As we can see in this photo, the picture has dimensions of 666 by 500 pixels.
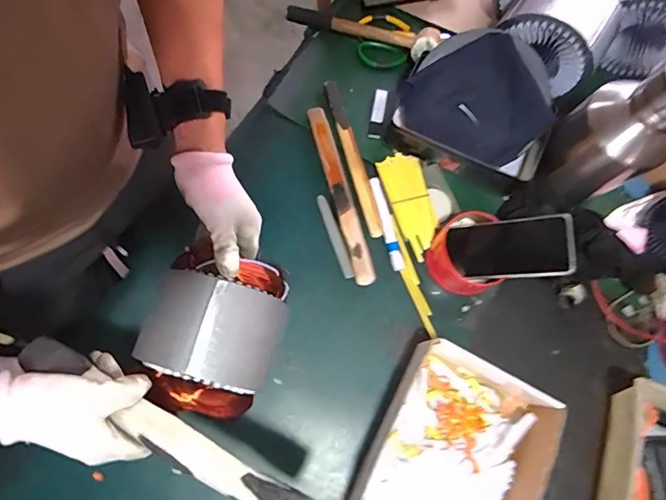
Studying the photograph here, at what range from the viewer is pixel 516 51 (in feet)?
2.033

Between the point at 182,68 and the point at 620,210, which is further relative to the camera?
the point at 620,210

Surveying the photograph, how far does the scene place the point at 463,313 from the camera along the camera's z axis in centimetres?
63.8

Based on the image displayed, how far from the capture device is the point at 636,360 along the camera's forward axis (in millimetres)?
646

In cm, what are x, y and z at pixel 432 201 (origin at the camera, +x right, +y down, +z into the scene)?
(15.0, -7.3, 67.4)

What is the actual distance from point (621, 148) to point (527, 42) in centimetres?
20.1

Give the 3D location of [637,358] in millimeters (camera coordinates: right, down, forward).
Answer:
(429, 152, 647)

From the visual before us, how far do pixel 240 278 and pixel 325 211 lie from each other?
0.226 meters

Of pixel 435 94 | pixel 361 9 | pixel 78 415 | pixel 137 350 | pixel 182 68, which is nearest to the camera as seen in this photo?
pixel 78 415

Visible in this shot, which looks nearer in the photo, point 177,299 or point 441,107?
point 177,299

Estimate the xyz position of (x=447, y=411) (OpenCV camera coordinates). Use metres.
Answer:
(0.149, 0.209, 0.590)

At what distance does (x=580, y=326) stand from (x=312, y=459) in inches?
16.74

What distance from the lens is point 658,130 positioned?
0.535 metres

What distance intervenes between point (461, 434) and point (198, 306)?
1.216 feet

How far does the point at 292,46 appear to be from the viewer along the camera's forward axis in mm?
1849

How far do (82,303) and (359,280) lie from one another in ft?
1.355

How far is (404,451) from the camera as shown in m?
0.569

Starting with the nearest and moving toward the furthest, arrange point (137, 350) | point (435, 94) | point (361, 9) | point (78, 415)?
1. point (78, 415)
2. point (137, 350)
3. point (435, 94)
4. point (361, 9)

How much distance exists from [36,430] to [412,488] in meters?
0.424

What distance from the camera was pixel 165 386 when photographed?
0.454 meters

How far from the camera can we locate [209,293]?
463 millimetres

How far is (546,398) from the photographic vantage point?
54.4cm

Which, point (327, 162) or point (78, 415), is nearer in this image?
point (78, 415)
